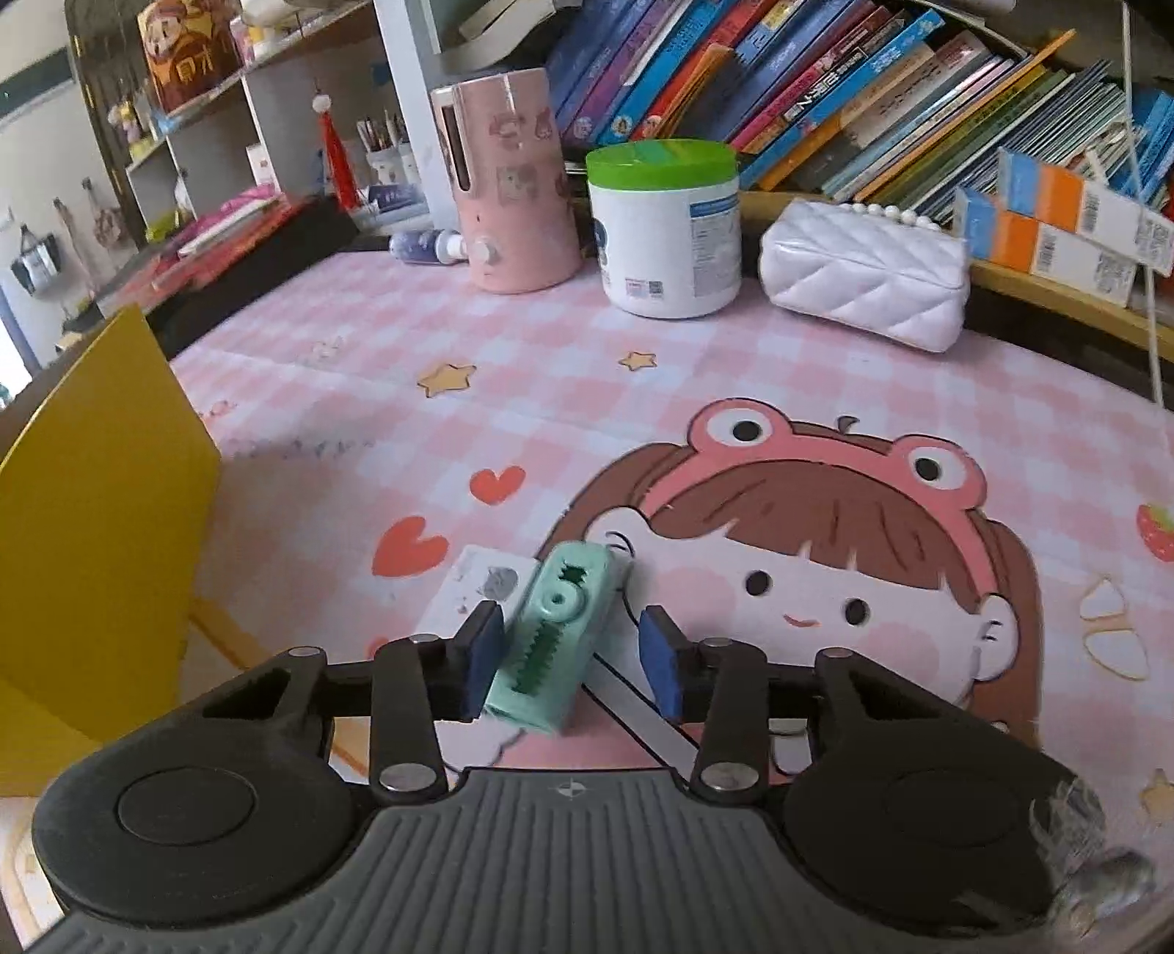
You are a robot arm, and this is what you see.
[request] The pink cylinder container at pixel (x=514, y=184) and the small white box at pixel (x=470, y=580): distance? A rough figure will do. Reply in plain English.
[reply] About 270mm.
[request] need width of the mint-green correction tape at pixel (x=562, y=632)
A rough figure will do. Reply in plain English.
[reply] I'd put it at 27mm.
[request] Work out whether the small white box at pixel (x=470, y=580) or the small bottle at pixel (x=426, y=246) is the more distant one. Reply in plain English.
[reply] That's the small bottle.
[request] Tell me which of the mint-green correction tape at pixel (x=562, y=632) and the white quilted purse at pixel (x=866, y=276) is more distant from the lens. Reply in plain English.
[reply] That would be the white quilted purse.
